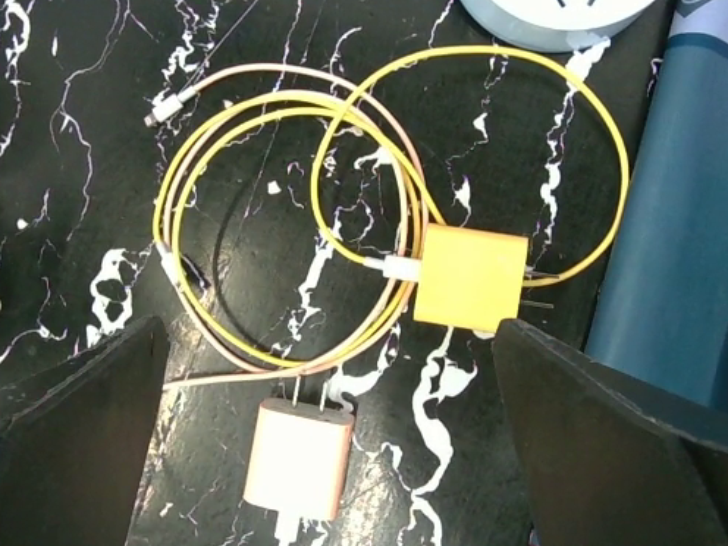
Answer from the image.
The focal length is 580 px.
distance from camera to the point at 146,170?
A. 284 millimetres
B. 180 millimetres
A
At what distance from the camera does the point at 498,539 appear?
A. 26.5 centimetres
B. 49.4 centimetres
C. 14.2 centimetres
A
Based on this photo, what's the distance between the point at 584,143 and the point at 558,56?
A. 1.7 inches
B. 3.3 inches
A
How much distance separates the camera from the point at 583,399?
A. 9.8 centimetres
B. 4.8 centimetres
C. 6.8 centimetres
A
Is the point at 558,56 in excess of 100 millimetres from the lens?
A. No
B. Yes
B
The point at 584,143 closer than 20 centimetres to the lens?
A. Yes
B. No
B
